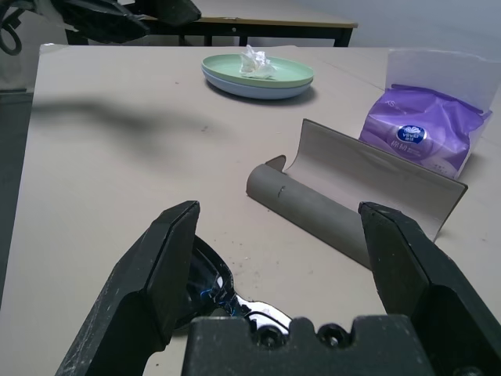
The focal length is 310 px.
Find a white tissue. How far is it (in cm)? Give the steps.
Pixel: (256, 66)
Edges: (241, 60), (270, 62)
Apparent size = √((270 - 241)² + (62 - 60)²) = 29 px
Physical size ≈ 4.8 cm
Depth = focal length × physical size / apparent size = 310 × 4.8 / 29 = 51.3 cm
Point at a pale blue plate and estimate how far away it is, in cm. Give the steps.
Pixel: (243, 90)
Edges: (208, 80), (301, 93)
Apparent size = √((301 - 208)² + (93 - 80)²) = 94 px
Physical size ≈ 14.6 cm
Depth = focal length × physical size / apparent size = 310 × 14.6 / 94 = 48.1 cm
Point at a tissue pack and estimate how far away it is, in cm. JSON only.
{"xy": [423, 121], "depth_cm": 34.5}
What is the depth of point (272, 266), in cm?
21.7
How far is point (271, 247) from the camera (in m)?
0.232
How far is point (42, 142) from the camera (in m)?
0.307
